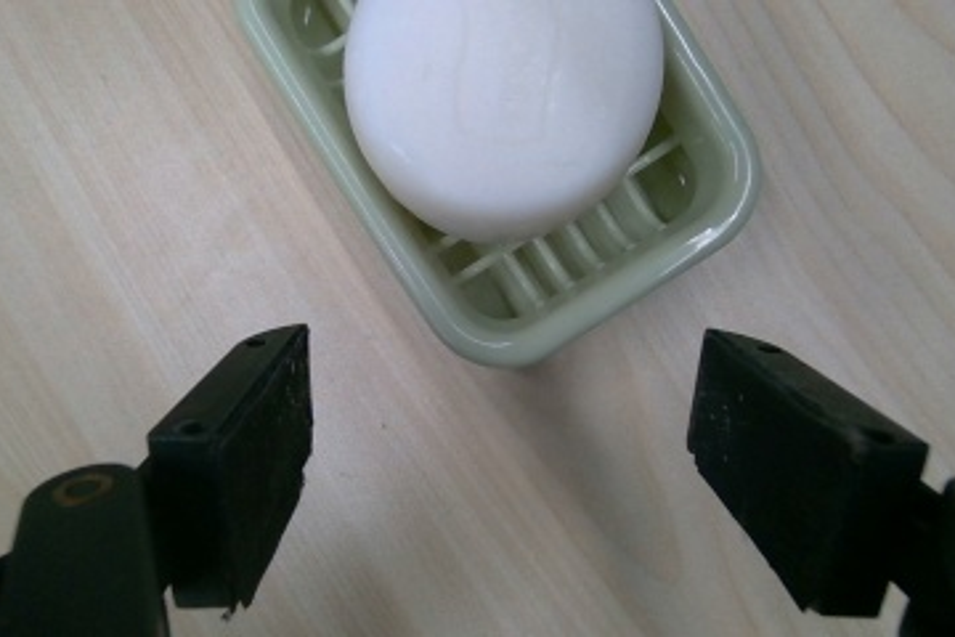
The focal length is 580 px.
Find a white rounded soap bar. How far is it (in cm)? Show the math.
Location: (502, 88)
Endpoints: (351, 120), (651, 120)
Apparent span = 651 - 351 = 300 px
Physical span ≈ 5.9 cm
Depth = focal length · physical span / apparent span = 580 · 5.9 / 300 = 11.4 cm
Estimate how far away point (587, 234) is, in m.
0.152
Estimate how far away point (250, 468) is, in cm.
7.3
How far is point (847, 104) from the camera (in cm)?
15.5
